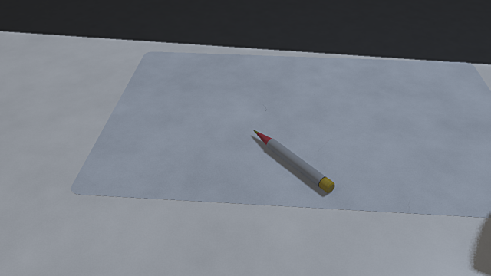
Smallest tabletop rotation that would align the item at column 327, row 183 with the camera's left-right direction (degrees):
51
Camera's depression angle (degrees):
38
